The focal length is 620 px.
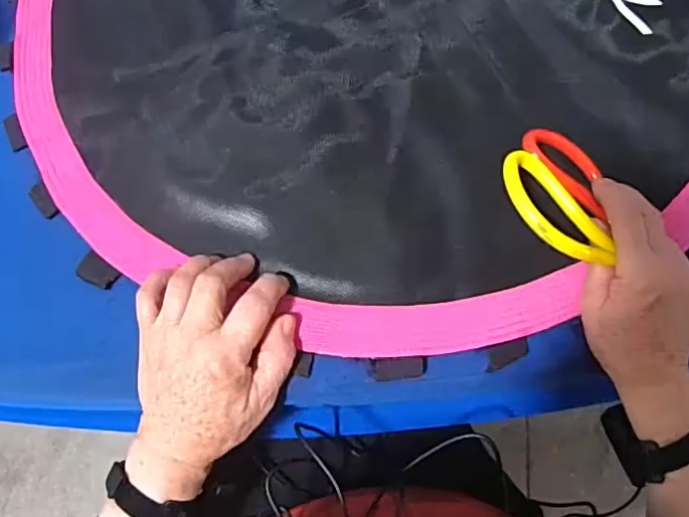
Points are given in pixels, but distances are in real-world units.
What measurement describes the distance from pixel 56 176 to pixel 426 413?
14.58 inches

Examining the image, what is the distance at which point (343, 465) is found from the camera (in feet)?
1.724

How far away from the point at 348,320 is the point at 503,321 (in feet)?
0.367

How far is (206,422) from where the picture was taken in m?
0.400

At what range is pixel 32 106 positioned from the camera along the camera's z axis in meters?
0.480

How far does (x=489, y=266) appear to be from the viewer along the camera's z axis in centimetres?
45.4

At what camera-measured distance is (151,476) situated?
15.49 inches

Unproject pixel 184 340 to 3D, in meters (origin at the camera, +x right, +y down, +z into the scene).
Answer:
(-0.107, 0.055, 0.404)

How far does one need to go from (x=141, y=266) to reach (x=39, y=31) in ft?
0.838

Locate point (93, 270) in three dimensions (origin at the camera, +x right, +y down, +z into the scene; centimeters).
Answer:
(-19.6, 1.1, 45.8)

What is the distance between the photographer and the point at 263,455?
51.2 centimetres

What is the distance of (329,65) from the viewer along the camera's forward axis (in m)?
0.489

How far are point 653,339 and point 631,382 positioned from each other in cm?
3.5

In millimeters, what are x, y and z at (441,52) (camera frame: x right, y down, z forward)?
(79, -168, 487)

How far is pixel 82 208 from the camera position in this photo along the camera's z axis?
465 mm

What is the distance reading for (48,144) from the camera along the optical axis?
0.474 m
